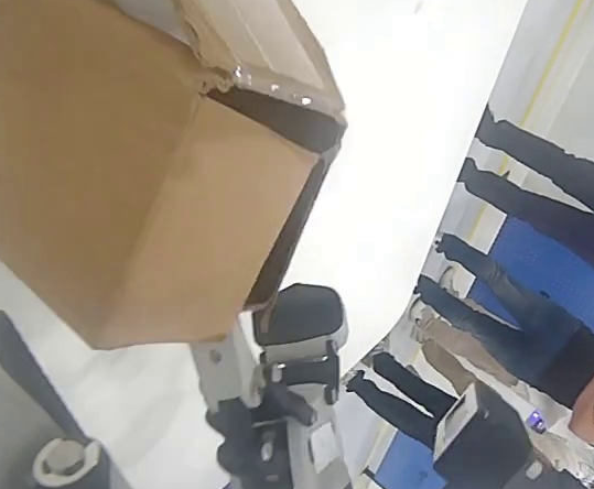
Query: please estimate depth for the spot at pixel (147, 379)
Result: Roughly 0.341 metres.
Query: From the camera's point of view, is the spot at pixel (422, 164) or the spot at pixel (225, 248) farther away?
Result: The spot at pixel (422, 164).
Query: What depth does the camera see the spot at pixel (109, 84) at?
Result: Roughly 0.145 metres.
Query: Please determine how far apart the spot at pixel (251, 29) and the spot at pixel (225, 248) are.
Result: Roughly 0.061 metres.
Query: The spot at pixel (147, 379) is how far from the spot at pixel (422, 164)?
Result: Roughly 0.307 metres.
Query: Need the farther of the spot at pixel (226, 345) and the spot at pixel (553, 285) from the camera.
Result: The spot at pixel (553, 285).
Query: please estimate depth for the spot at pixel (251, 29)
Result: Roughly 0.149 metres.
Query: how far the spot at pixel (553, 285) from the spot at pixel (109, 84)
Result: Roughly 3.511 metres.
